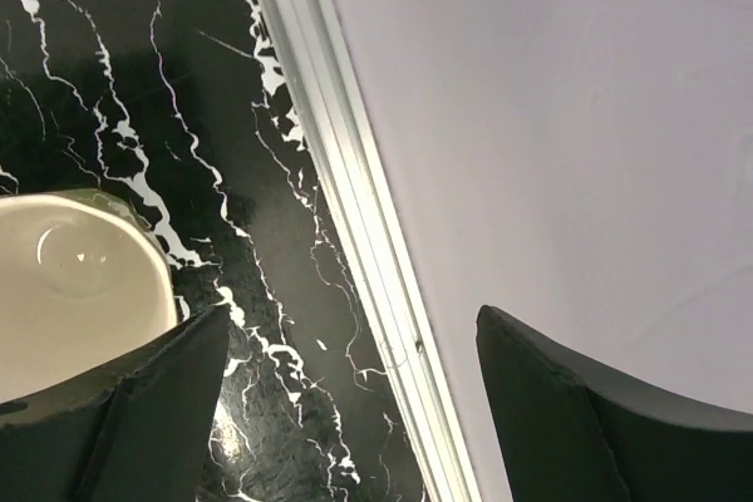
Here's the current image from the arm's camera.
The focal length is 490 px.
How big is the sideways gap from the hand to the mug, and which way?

left 0.155 meters

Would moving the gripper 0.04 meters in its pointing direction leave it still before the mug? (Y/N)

Y

